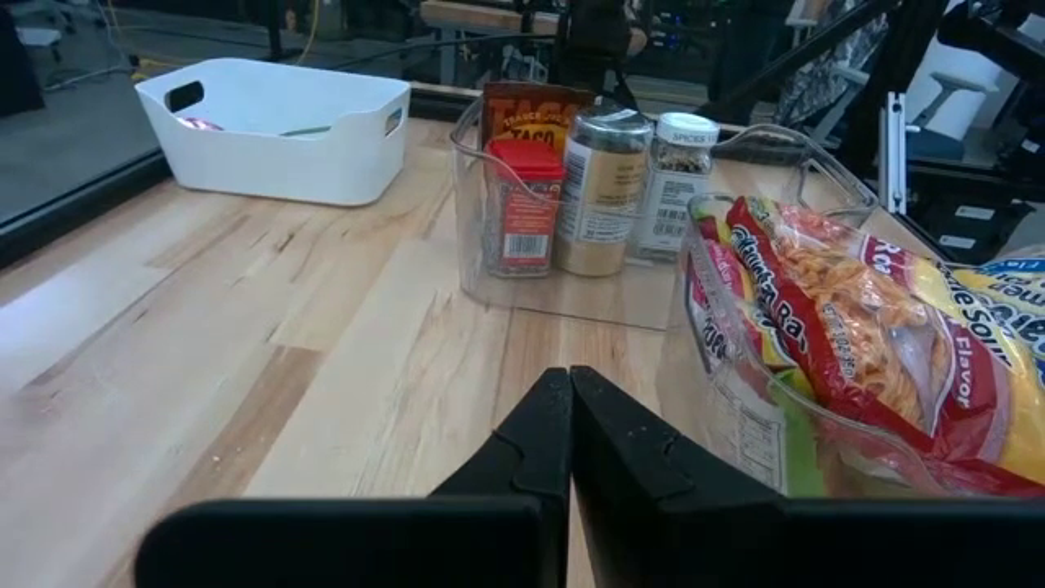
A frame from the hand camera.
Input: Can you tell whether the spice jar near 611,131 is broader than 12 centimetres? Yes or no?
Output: no
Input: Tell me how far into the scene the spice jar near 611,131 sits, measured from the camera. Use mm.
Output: 345 millimetres
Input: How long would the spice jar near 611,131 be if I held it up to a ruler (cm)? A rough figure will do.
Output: 12 centimetres
